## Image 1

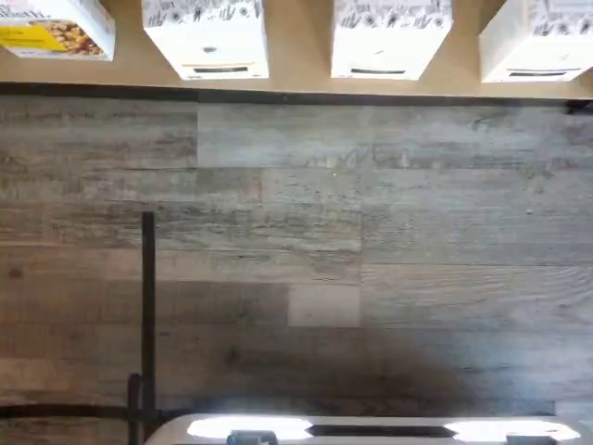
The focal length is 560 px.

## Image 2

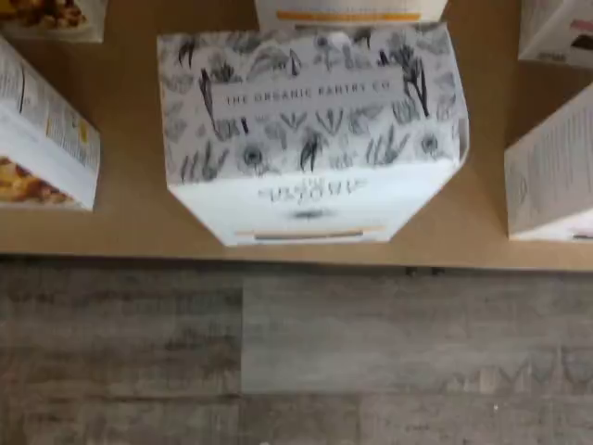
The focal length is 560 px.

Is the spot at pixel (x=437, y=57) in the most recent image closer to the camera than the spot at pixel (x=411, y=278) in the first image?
Yes.
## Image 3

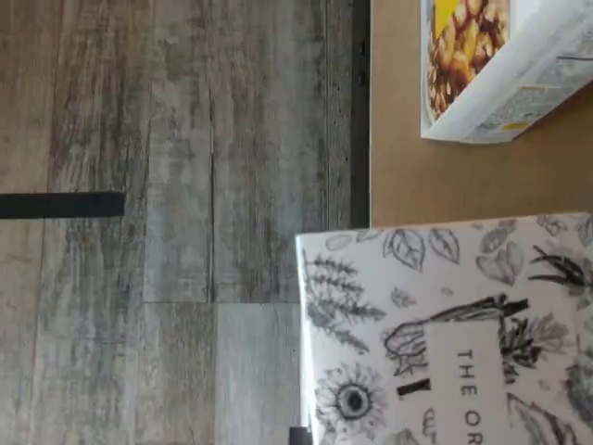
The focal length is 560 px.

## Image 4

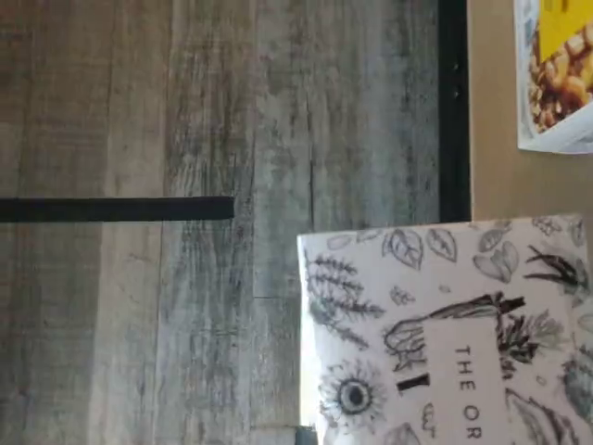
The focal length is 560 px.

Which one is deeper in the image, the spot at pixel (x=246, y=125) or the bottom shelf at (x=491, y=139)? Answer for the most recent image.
The spot at pixel (x=246, y=125).
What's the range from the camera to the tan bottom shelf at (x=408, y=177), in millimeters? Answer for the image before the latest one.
351mm.
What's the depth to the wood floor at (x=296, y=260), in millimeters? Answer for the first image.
834mm.
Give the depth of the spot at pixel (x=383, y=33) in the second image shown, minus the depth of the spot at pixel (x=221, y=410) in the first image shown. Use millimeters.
-604mm.
